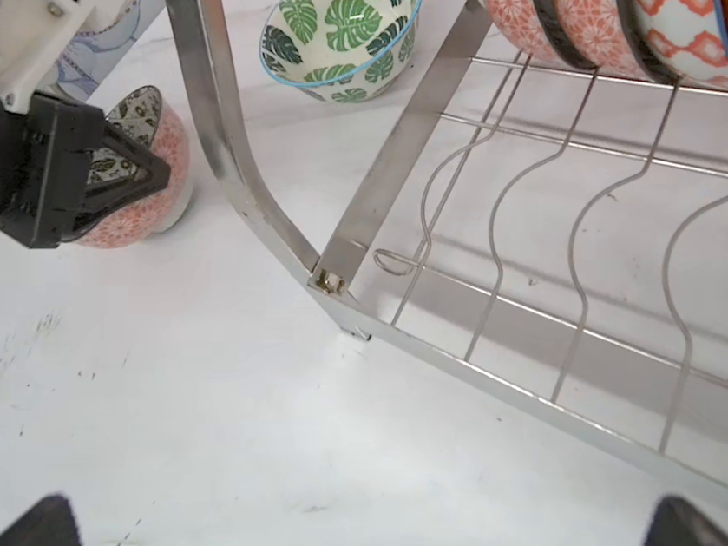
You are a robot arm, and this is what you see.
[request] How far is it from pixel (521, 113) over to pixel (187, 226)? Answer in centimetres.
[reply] My estimate is 24.5cm.
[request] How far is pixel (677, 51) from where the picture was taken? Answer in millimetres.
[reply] I'd estimate 234mm.
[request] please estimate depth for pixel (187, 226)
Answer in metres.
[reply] Depth: 0.425m.
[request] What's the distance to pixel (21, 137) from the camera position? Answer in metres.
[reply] Roughly 0.262m.
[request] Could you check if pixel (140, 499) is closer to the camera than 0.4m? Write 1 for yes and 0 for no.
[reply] 1
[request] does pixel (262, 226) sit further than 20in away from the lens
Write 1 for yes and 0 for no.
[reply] 0
